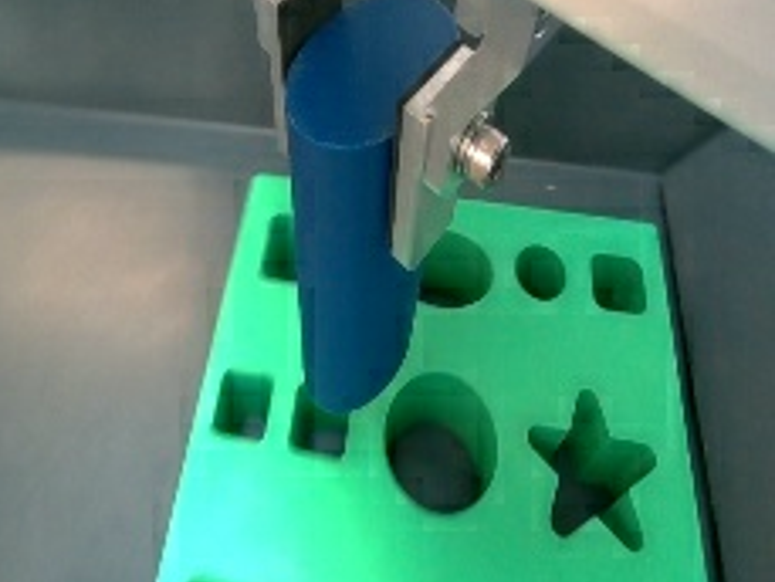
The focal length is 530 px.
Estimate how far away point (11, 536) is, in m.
0.294
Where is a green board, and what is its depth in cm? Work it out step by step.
Pixel: (519, 492)
Edges: (187, 448), (685, 448)
Apparent size = 685 − 187 = 498 px
Real size ≈ 23.6 cm
Depth = focal length × real size / apparent size = 530 × 23.6 / 498 = 25.1 cm
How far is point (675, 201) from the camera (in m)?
0.350
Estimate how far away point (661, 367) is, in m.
0.261
